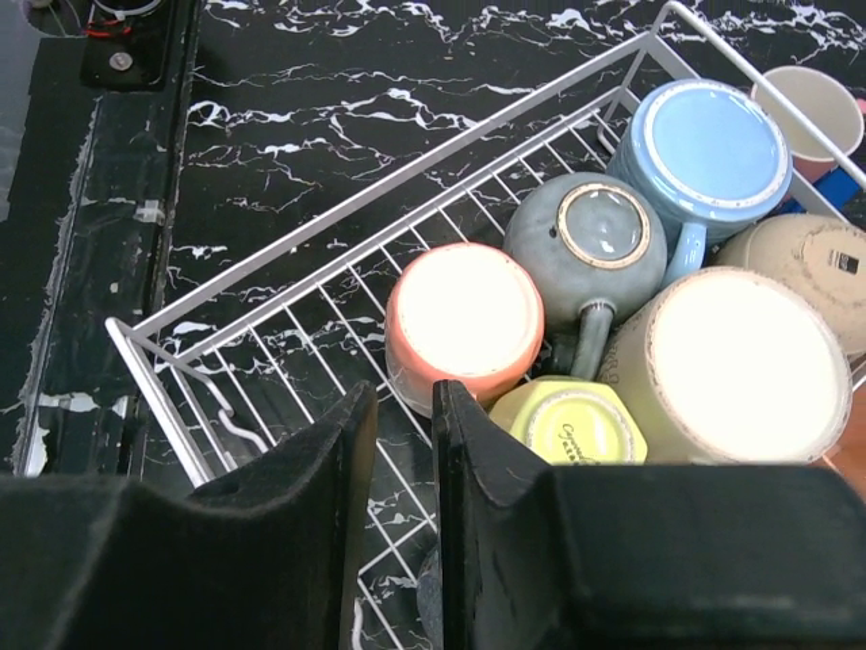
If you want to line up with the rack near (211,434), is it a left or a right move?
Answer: left
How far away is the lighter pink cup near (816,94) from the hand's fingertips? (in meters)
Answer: 0.417
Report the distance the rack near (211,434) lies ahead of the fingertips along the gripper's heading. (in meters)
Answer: 0.080
